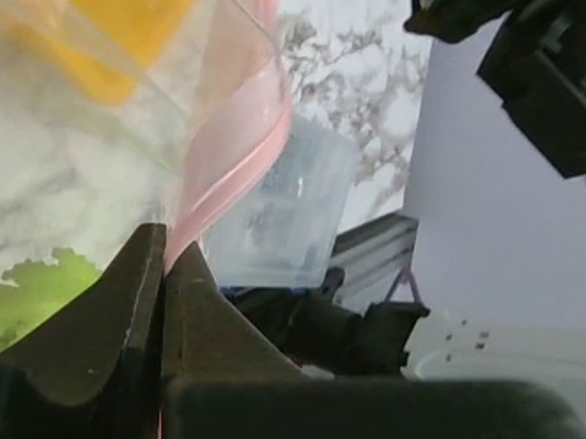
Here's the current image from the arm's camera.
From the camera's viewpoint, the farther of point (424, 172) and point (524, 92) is point (424, 172).
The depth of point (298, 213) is 25.1 inches.
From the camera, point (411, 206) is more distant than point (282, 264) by 12.9 inches.
